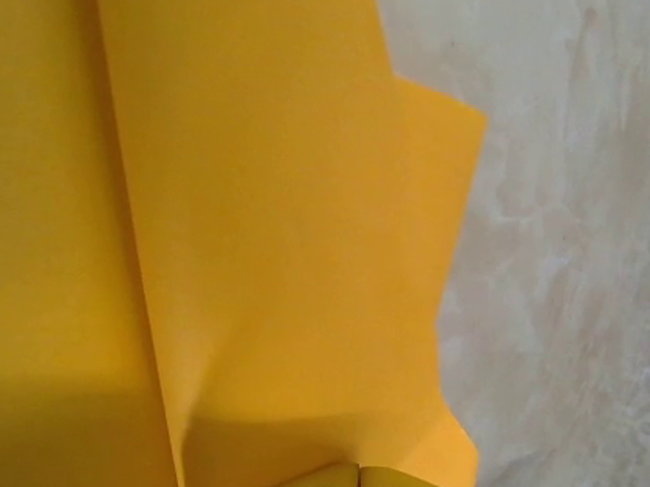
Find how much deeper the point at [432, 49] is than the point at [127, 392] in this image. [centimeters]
3.3 cm
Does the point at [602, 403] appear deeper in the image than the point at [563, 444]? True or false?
True
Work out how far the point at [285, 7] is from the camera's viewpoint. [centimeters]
6.9 cm
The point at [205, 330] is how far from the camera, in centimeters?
7.4 cm
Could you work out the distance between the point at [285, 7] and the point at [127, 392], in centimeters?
4.7 cm
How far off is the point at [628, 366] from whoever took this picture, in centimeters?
28.3 cm
